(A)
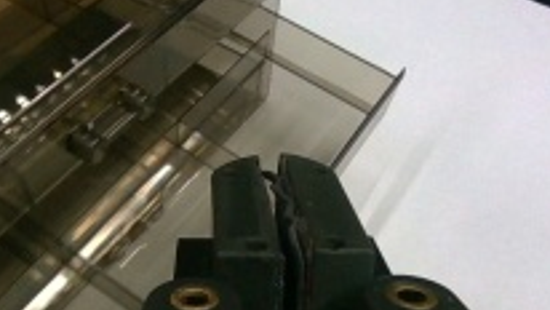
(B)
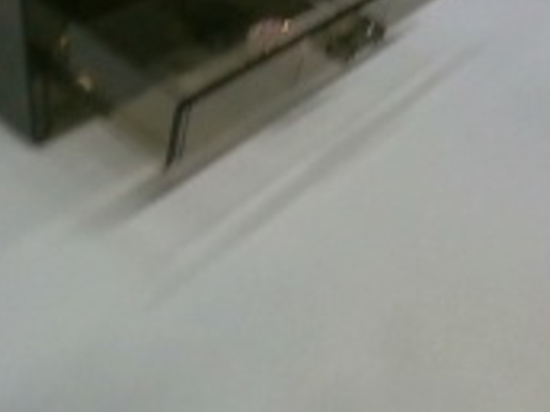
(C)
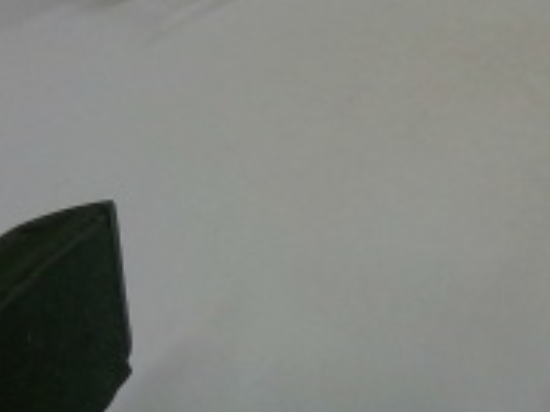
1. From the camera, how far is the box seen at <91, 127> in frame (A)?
19.2 cm.
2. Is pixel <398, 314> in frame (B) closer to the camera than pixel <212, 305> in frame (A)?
No.
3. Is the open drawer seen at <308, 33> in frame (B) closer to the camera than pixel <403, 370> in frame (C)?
No.
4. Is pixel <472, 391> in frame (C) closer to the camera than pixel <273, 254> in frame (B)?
Yes.
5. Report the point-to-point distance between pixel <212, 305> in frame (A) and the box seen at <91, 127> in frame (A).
13.6 cm.
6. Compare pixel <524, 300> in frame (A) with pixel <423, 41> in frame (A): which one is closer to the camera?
Pixel <524, 300> in frame (A).
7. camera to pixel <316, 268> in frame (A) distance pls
7.9 cm.
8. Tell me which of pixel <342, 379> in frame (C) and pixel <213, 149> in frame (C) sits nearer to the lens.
Pixel <342, 379> in frame (C).
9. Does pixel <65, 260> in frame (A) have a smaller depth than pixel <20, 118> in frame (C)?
Yes.
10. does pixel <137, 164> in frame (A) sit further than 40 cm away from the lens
No.
